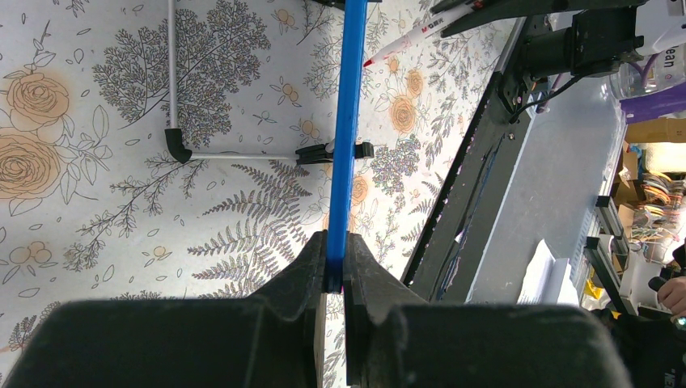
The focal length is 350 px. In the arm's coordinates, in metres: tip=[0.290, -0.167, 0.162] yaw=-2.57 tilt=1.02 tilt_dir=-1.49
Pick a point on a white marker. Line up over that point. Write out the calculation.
White marker: pixel (439, 22)
Going straight down, the gripper lands at: (221, 218)
Offset right in the picture ≈ 0.108 m
Offset up in the picture ≈ 0.137 m
Picture right, in the arm's axes = (cos(yaw), sin(yaw)) = (cos(-2.57), sin(-2.57)) = (-0.841, -0.541)
Picture up, in the arm's axes = (-sin(yaw), cos(yaw)) = (0.541, -0.841)
Move = offset right × picture right + offset up × picture up = 0.108 × (-0.841, -0.541) + 0.137 × (0.541, -0.841) = (-0.017, -0.174) m
New position = tip + move = (0.290, -0.167) + (-0.017, -0.174) = (0.273, -0.341) m
Length of the move = √((-0.017)² + (-0.174)²) = 0.175 m
Lined up already (within 0.02 m)? 0.175 ≥ 0.02, so no
